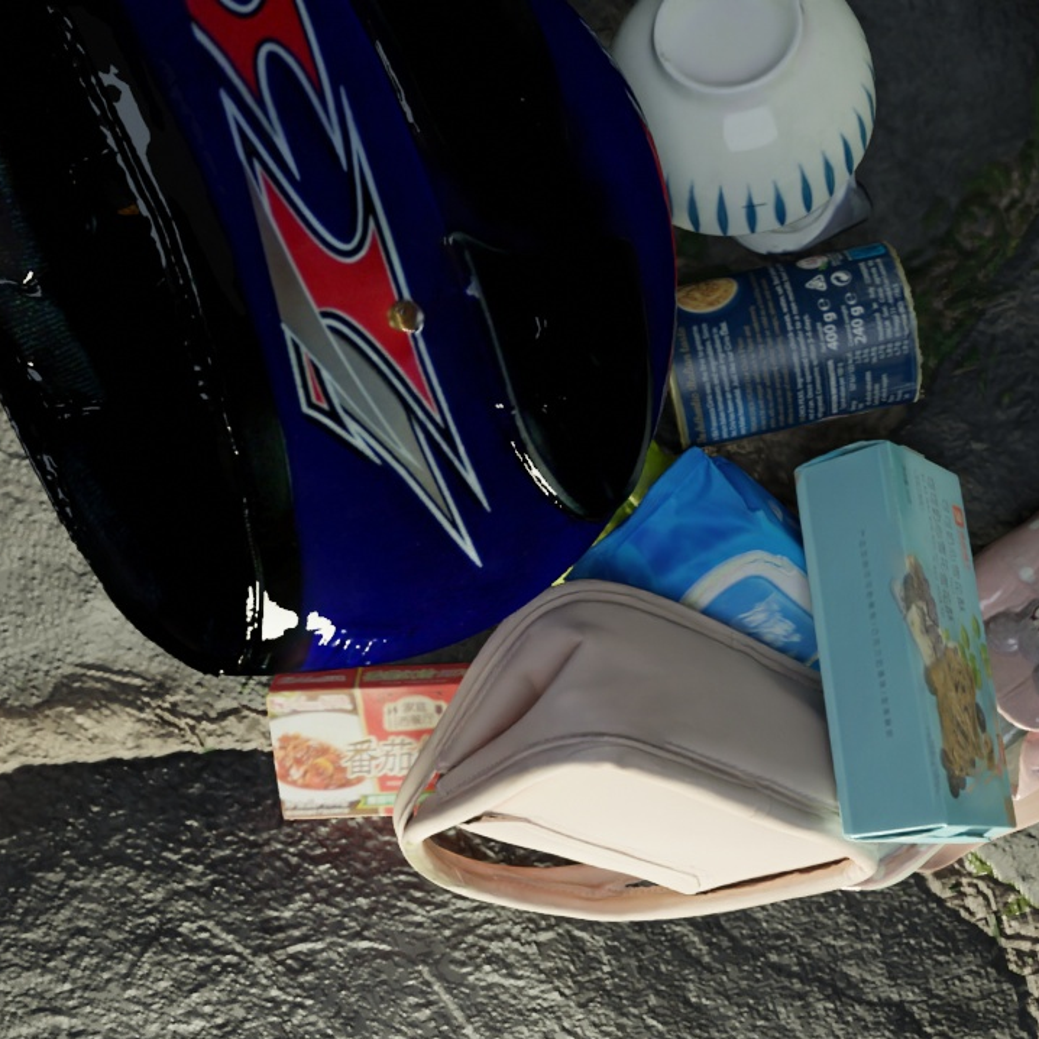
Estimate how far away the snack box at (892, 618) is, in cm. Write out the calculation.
Endpoints: (871, 440), (932, 844)
Real size ≈ 18.3 cm
Size in the image = sqrt((932 - 871)^2 + (844 - 440)^2) = 409 px
Focal length ≈ 1330 px
Depth = focal length * real size / size in the image = 1330 * 18.3 / 409 = 59.5 cm
